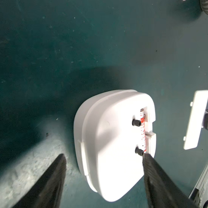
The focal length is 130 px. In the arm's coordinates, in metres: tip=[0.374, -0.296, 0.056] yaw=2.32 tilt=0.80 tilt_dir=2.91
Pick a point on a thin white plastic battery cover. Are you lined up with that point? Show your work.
Thin white plastic battery cover: pixel (196, 119)
Going straight down, the gripper lands at: (102, 161)
Error right in the picture ≈ 0.089 m
Error up in the picture ≈ 0.022 m
Picture right, in the arm's axes = (cos(yaw), sin(yaw)) = (cos(2.32), sin(2.32)) = (-0.681, 0.732)
Picture up, in the arm's axes = (-sin(yaw), cos(yaw)) = (-0.732, -0.681)
Move = error right · picture right + error up · picture up = 0.089 · (-0.681, 0.732) + 0.022 · (-0.732, -0.681) = (-0.077, 0.050) m
Goal = tip + move = (0.374, -0.296) + (-0.077, 0.050) = (0.297, -0.246) m
Length of the move = √((-0.077)² + 0.050²) = 0.092 m
Lined up (within 0.02 m)? 0.092 ≥ 0.02, so no
